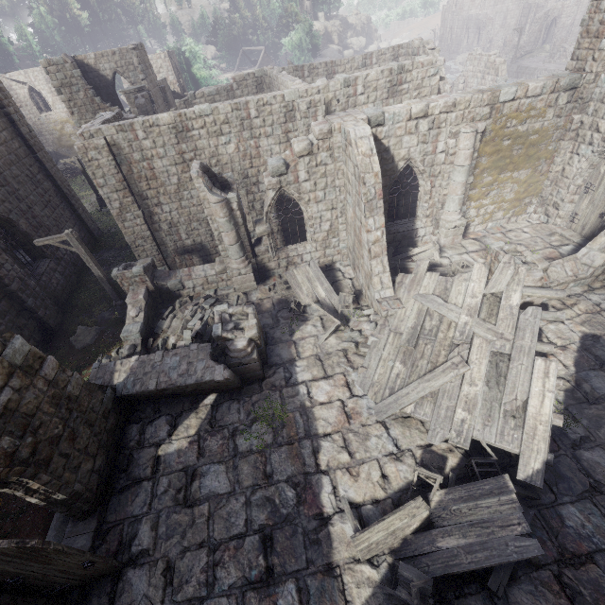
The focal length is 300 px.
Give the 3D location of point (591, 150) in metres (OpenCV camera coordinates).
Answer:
(11.65, -6.12, 12.20)

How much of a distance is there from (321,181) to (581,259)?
33.7 ft

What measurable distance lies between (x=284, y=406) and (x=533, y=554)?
6.28m

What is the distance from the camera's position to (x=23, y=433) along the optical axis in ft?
21.4

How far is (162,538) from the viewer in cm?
750

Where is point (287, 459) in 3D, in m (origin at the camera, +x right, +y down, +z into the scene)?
(-0.41, 4.38, 8.41)

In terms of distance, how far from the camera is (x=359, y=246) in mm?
11859

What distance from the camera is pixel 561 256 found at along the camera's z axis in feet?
42.6

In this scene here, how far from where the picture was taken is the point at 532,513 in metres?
6.67

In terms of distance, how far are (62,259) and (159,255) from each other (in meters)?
6.40

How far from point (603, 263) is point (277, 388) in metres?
12.6

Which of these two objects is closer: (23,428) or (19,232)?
(23,428)

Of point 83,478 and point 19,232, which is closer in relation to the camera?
point 83,478

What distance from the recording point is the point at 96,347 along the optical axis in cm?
1357

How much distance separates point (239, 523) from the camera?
7477 millimetres

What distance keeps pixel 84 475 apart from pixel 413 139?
1530 cm

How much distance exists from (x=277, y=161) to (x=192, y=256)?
829 cm

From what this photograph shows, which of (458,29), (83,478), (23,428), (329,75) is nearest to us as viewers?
(23,428)

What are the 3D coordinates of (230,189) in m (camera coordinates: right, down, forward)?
(-2.99, -4.67, 12.49)

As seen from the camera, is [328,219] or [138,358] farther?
[328,219]

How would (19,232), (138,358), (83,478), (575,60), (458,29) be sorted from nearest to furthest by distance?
(83,478) → (138,358) → (575,60) → (19,232) → (458,29)

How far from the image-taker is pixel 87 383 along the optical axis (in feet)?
28.7

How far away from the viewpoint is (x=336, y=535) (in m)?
7.04
